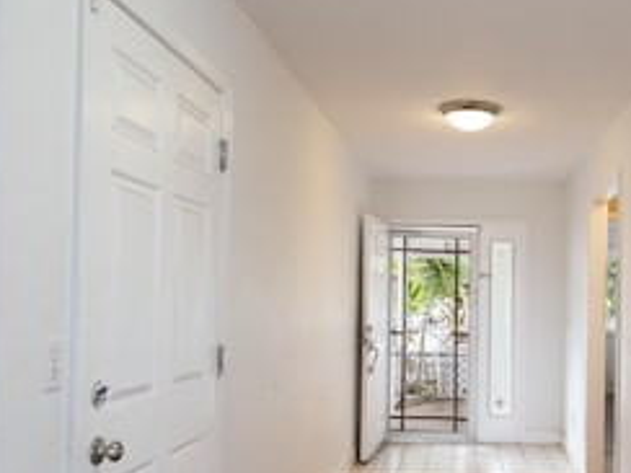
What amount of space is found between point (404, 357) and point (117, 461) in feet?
17.7

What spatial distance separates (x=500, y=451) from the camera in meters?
6.04

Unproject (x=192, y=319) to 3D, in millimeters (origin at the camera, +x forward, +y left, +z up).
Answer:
(2480, 368, -279)

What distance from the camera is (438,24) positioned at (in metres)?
2.92

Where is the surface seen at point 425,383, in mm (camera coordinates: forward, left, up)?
(7899, -1269, -1666)

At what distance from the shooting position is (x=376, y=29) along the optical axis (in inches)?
120

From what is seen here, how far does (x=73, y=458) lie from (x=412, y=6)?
6.35 feet

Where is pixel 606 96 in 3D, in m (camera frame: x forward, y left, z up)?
(3.73, -1.60, 0.77)

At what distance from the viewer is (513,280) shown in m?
6.42

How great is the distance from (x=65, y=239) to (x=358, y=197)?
13.9ft

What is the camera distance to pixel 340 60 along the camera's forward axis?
3499 mm

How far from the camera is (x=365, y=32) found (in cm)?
310

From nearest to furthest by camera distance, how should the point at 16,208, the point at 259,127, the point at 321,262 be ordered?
the point at 16,208
the point at 259,127
the point at 321,262

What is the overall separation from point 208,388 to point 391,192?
14.4 ft

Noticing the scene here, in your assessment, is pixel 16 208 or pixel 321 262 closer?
pixel 16 208

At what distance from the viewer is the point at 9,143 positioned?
61.9 inches

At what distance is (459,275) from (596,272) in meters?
2.27

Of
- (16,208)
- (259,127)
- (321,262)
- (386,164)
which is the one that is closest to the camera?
(16,208)

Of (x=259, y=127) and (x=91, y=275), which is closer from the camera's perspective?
(x=91, y=275)

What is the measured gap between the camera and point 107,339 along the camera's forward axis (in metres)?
1.93

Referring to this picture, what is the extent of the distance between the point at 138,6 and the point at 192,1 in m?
0.41

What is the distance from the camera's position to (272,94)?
11.3 ft

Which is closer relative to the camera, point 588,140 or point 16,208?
point 16,208
